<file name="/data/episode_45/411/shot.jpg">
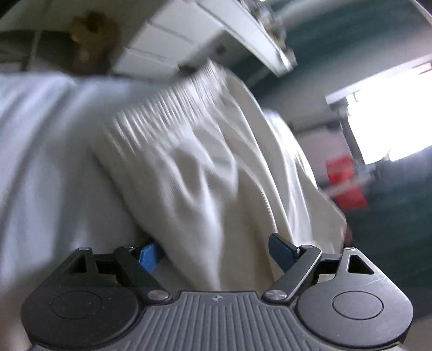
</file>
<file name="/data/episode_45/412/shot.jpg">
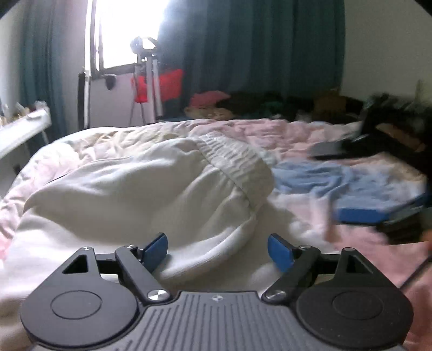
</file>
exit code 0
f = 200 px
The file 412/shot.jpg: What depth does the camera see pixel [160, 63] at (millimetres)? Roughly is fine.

1155 millimeters.

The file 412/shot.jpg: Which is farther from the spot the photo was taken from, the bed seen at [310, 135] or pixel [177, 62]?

Pixel [177, 62].

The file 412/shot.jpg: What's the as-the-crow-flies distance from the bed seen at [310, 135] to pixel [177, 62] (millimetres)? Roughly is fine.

1237 millimeters.

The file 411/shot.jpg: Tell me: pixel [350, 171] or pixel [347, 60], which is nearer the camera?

Pixel [350, 171].

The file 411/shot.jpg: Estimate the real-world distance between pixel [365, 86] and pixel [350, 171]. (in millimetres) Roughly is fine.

958 millimeters.

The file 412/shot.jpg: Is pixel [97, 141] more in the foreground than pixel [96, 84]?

Yes.

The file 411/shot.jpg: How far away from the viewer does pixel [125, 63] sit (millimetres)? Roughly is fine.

805 millimeters.

